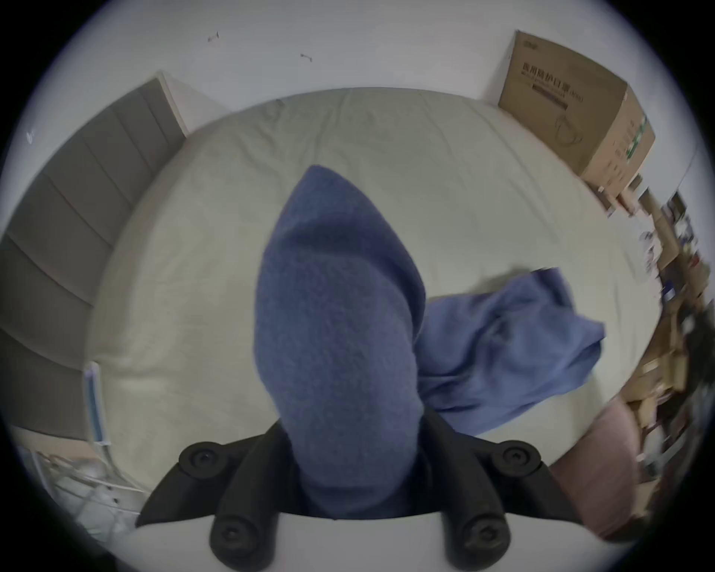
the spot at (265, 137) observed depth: 15.8 in
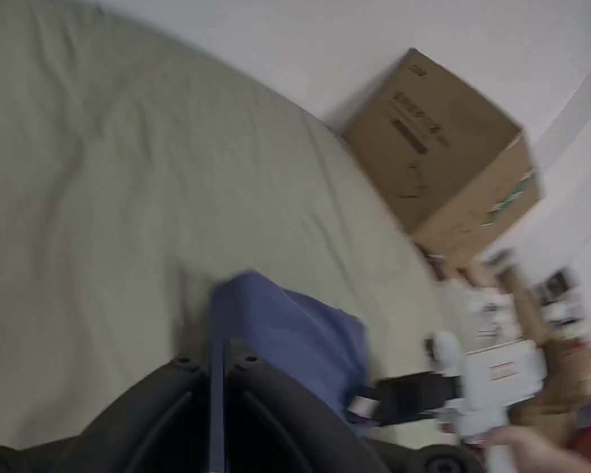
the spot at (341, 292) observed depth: 18.9 in
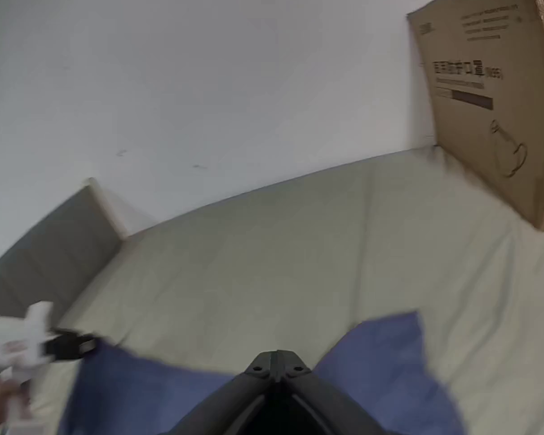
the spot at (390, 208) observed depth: 22.6 in
